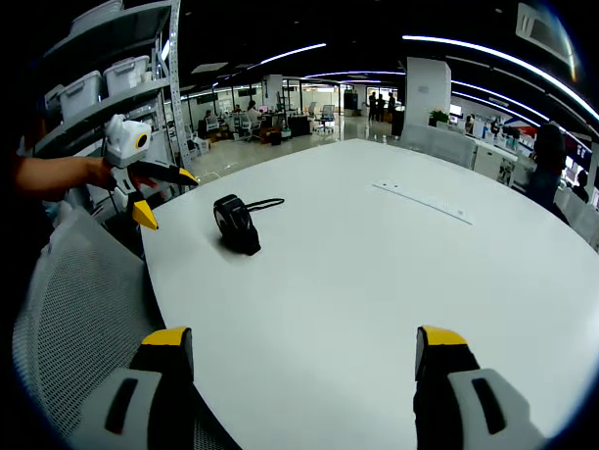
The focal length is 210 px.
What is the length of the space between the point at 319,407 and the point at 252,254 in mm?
255

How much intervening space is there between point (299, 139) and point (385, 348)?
4901 mm

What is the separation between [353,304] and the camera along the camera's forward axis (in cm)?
24.6

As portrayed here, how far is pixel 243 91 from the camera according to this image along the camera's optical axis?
17.185 ft

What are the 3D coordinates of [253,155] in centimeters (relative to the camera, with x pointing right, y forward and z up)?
(-87.4, 374.8, 133.3)

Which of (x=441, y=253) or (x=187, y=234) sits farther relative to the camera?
(x=187, y=234)

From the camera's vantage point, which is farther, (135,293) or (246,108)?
(246,108)

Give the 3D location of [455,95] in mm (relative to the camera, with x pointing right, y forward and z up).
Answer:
(4241, 3622, 3647)

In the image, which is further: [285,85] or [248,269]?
[285,85]

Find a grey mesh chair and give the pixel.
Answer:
(77, 315)

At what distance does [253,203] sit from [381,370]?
0.418 meters

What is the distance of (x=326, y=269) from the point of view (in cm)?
30.4

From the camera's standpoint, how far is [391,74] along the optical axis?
4362 mm

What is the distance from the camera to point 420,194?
49.4 centimetres

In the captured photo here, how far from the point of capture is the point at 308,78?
205.60 inches

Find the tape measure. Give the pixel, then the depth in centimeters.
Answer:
(236, 222), 32.3 centimeters

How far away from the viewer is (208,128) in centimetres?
495.5

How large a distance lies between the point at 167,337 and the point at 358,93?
22.469 ft

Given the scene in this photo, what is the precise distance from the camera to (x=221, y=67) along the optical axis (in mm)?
4063
